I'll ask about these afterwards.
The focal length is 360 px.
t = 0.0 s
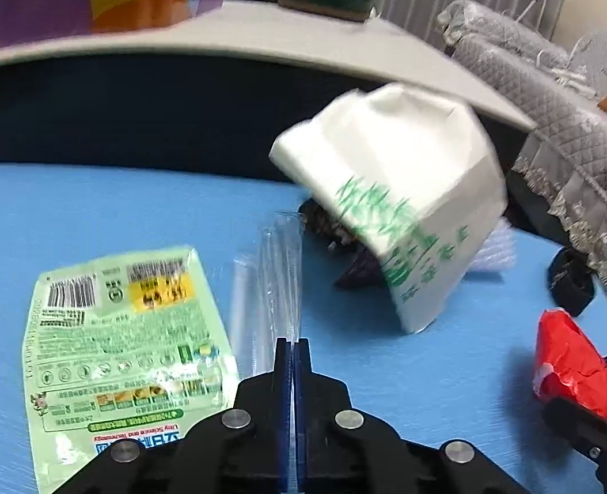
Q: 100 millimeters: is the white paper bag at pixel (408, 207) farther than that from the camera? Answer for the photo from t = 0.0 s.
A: yes
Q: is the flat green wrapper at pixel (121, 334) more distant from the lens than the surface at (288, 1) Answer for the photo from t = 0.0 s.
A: no
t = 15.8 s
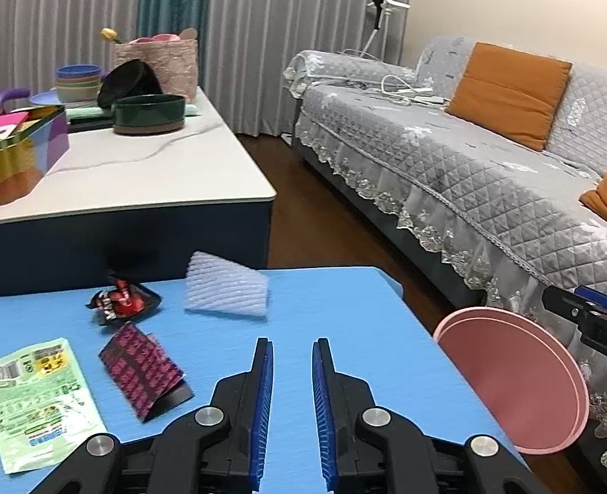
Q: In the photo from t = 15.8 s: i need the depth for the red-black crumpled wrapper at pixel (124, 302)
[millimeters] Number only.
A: 316
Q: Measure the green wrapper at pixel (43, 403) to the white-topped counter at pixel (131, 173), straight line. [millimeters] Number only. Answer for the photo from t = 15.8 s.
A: 290
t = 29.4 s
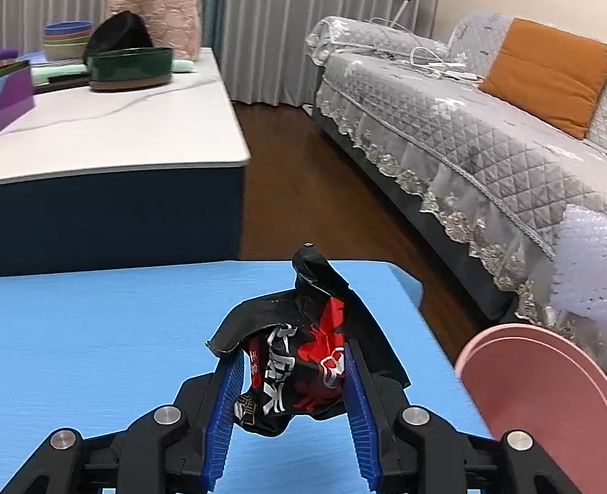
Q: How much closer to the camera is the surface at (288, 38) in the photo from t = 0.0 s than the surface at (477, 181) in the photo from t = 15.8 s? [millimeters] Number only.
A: 480
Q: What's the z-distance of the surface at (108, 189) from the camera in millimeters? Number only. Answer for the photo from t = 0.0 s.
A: 227
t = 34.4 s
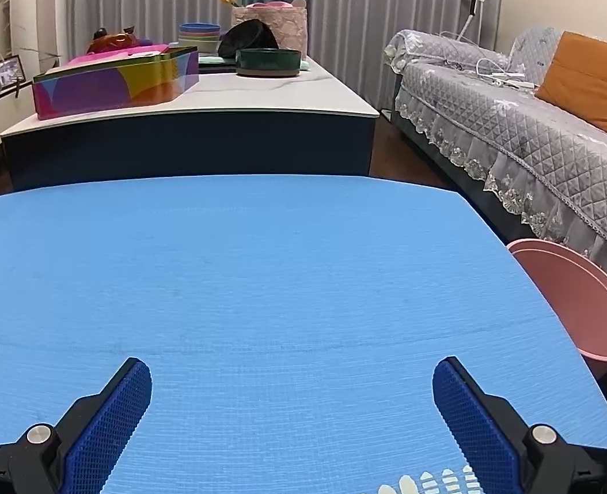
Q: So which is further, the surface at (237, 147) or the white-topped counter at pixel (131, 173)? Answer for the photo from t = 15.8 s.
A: surface at (237, 147)
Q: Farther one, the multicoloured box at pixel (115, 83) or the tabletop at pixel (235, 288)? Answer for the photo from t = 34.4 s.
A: multicoloured box
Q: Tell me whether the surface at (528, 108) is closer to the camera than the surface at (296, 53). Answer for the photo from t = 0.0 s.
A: no
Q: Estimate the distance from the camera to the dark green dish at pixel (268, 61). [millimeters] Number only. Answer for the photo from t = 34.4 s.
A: 672
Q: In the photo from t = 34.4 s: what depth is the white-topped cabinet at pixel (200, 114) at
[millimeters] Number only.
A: 429
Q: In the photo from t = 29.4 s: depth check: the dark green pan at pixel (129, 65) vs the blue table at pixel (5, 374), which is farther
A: dark green pan
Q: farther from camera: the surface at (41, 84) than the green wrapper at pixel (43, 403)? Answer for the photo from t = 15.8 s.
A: yes
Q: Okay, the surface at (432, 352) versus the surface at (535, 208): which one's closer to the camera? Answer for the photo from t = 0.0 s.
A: surface at (432, 352)
